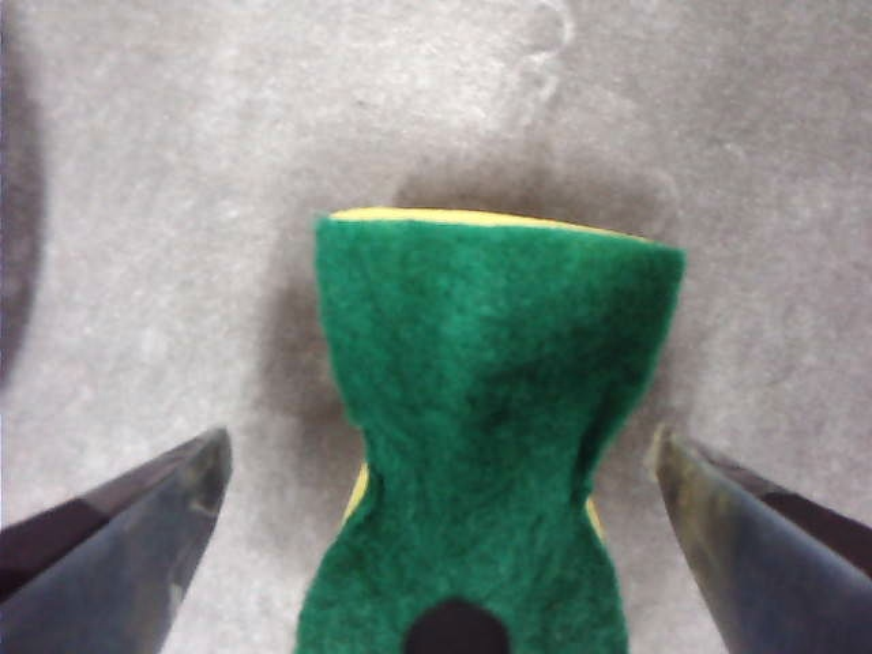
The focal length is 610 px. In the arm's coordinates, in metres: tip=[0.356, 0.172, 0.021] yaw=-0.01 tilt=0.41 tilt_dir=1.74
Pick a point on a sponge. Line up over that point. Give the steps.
Sponge: at (495, 341)
Where the gripper would land: (446, 443)
Gap right in the image ≈ 0.011 m
Gap up in the image ≈ 0.022 m
Image right, in the arm's axes = (cos(yaw), sin(yaw)) = (cos(-0.01), sin(-0.01)) = (1.000, -0.010)
Image up, in the arm's axes = (-sin(yaw), cos(yaw)) = (0.010, 1.000)
Move = gap right * image right + gap up * image up = 0.011 * (1.000, -0.010) + 0.022 * (0.010, 1.000) = (0.011, 0.022) m
Target = tip + move = (0.356, 0.172) + (0.011, 0.022) = (0.367, 0.194) m
Distance to move = sqrt(0.011^2 + 0.022^2) = 0.025 m
Lined up before the move (within 0.02 m)? 0.025 >= 0.02, so no
